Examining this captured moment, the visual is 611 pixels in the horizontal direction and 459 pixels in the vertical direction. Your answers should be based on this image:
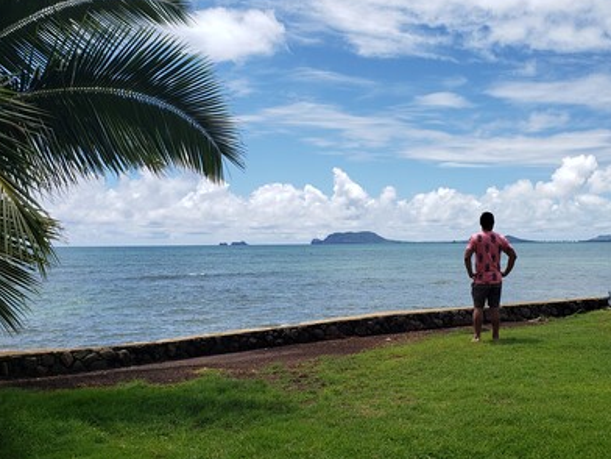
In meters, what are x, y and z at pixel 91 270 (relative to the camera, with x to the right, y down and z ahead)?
(-23.59, 4.59, 78.81)

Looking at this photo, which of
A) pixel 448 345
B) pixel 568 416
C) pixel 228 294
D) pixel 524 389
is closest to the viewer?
pixel 568 416

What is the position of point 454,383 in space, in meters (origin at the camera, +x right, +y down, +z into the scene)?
(1.77, 1.83, 7.97)

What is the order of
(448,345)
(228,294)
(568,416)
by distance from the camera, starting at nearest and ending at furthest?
(568,416) < (448,345) < (228,294)

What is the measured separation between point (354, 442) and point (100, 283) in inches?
2091

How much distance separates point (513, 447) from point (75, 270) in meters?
79.7

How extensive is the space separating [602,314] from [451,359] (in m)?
6.18

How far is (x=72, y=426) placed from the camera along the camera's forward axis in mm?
6923

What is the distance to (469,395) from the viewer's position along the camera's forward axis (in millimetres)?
7274

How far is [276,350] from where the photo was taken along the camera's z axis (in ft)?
42.8

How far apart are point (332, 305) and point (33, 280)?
26419 mm

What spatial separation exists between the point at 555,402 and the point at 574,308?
11.7m

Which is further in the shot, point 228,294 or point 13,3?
point 228,294

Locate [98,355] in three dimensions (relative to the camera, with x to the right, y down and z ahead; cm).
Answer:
(-350, 215, 1214)

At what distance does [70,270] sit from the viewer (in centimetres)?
8050

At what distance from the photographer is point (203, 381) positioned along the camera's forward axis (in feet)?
29.4

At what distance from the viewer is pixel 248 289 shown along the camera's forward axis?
1819 inches

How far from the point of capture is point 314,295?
131 ft

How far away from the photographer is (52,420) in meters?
7.14

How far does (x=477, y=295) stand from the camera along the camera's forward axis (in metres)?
10.8

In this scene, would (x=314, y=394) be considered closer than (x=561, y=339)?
Yes

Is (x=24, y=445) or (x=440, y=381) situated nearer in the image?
(x=24, y=445)

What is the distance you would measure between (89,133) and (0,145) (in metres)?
2.77
